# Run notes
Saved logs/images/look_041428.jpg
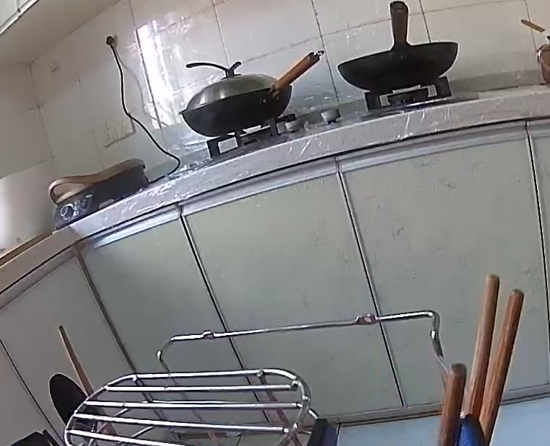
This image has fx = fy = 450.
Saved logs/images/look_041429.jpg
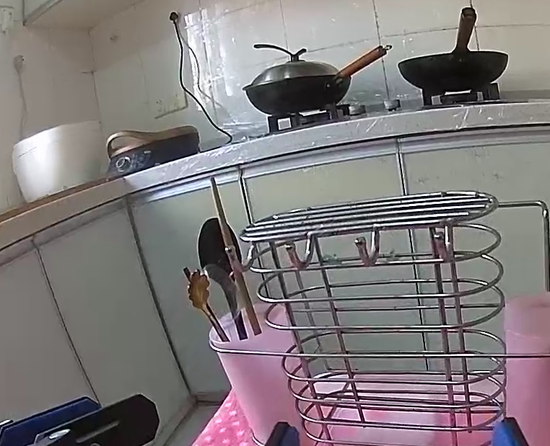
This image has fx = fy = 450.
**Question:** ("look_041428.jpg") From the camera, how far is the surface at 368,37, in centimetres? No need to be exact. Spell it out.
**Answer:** One hundred thirty-five centimetres

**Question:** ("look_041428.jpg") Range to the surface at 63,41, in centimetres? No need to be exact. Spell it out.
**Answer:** One hundred sixty-nine centimetres

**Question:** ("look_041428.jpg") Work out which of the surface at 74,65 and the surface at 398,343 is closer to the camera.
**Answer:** The surface at 398,343

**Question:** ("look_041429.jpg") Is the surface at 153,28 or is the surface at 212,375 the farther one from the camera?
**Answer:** The surface at 153,28

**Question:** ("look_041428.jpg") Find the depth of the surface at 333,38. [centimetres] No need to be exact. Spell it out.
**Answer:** One hundred thirty-eight centimetres

